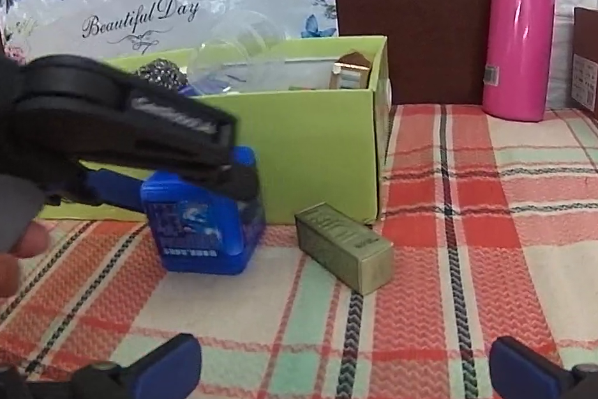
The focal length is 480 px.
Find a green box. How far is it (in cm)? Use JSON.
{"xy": [316, 142], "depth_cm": 26.9}
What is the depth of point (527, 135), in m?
0.384
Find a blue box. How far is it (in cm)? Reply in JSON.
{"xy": [208, 225], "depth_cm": 24.2}
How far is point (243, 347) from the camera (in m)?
0.209
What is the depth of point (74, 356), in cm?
20.2
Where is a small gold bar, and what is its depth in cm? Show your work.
Location: (345, 247)
Endpoints: (325, 269), (361, 223)
Size in the image = sqrt((361 - 325)^2 + (269 - 223)^2) = 58 px
Actual size: about 3.1 cm
Distance = focal length * actual size / size in the image = 480 * 3.1 / 58 = 25.7 cm
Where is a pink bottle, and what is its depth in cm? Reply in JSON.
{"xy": [521, 20], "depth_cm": 39.1}
